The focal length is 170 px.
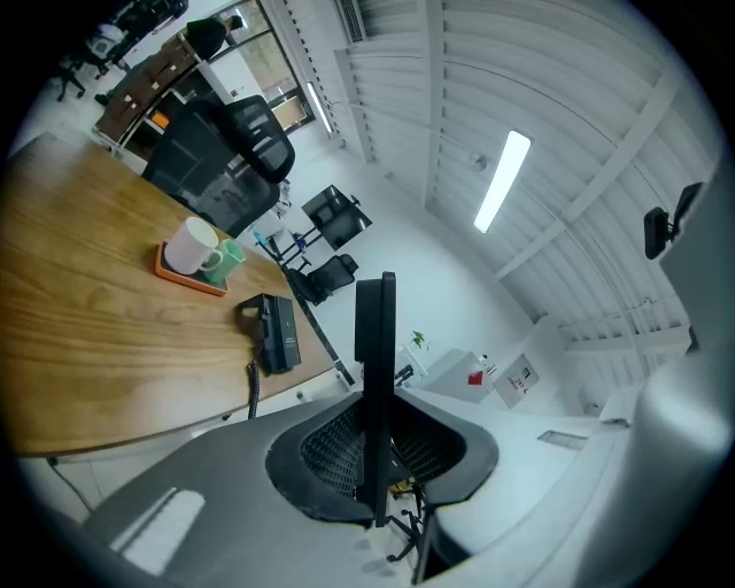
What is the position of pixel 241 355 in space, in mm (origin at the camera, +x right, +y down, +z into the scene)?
(-262, 124, 301)

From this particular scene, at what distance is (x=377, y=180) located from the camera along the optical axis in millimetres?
2881

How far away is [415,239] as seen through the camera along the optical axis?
244.0 cm

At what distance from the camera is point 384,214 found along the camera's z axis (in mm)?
2641

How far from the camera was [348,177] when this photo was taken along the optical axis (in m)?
3.021

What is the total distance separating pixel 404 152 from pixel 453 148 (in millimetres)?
944

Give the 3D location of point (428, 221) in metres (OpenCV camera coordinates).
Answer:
(0.922, -1.151, 2.491)

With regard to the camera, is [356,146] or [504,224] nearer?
[504,224]

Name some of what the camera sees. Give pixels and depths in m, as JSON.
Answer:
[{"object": "handset", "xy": [277, 333], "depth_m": 0.384}]

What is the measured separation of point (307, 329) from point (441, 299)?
1.911m

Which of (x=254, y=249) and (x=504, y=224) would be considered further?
(x=254, y=249)

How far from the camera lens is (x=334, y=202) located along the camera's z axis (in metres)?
2.434

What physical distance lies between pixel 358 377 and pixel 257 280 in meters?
1.904

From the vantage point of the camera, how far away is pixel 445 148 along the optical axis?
1596 millimetres

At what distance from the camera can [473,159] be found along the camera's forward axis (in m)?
1.120

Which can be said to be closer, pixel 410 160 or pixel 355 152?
pixel 410 160

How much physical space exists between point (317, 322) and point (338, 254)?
3.437ft

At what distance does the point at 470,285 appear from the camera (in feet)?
7.024
